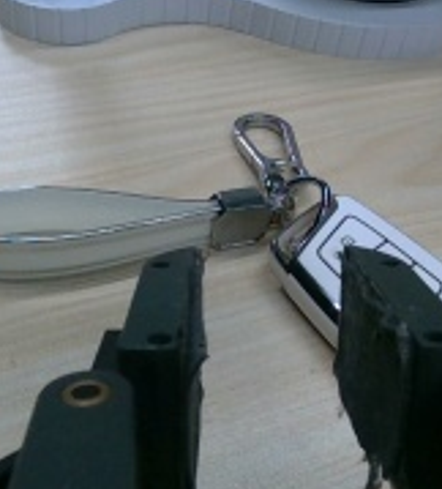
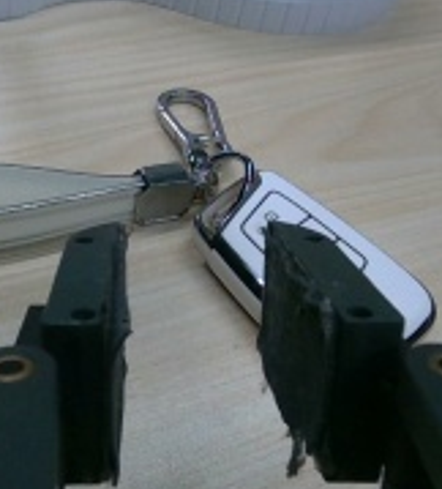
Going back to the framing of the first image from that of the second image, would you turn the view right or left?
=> Left
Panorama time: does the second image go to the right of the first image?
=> Yes
